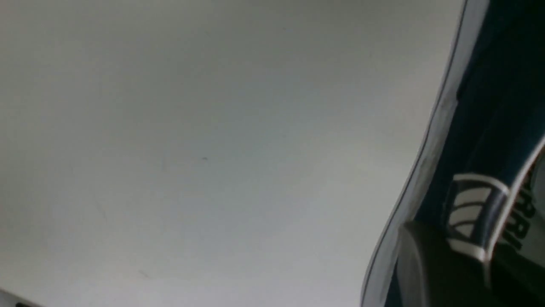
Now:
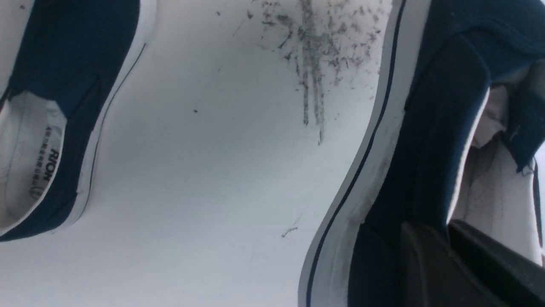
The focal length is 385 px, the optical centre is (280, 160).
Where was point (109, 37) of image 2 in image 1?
out of view
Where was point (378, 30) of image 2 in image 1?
out of view
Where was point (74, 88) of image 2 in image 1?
out of view
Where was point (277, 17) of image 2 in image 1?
out of view
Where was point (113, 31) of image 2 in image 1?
out of view
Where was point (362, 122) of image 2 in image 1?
out of view
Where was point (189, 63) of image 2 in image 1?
out of view
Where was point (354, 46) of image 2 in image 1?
out of view
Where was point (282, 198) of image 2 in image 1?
out of view
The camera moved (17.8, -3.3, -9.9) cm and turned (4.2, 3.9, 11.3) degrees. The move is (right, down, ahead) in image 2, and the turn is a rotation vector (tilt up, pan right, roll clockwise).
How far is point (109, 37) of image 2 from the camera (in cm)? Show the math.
In image 1: out of view, so can't triangulate
Depth ~ 29.8 cm
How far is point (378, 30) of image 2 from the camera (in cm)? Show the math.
In image 1: out of view, so can't triangulate
Depth ~ 34.9 cm
